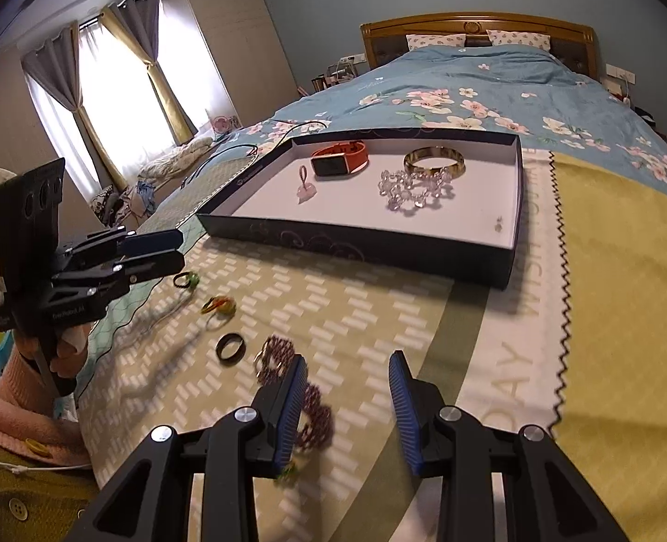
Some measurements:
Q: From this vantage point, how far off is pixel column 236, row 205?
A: 320 millimetres
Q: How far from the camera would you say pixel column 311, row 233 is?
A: 198 millimetres
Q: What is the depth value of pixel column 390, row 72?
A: 1321 millimetres
